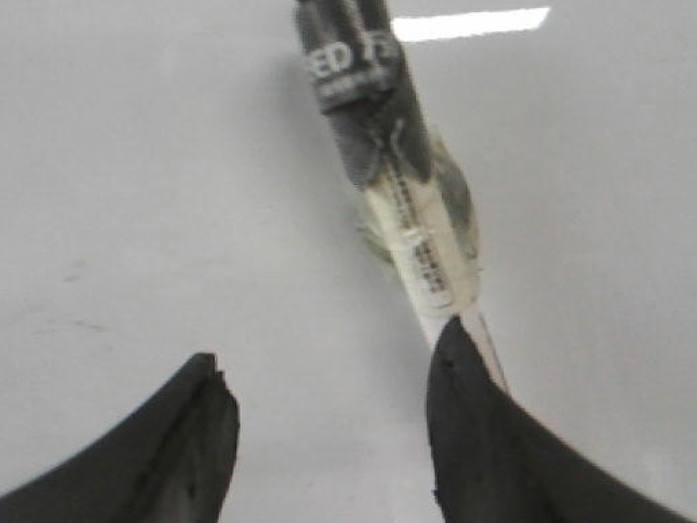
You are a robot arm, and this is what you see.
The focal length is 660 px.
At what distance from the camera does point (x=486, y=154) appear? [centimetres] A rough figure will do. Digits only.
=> 17
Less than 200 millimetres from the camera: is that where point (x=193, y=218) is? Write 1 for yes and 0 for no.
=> 1
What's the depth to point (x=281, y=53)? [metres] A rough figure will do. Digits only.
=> 0.16
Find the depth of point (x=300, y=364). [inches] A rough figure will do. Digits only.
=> 7
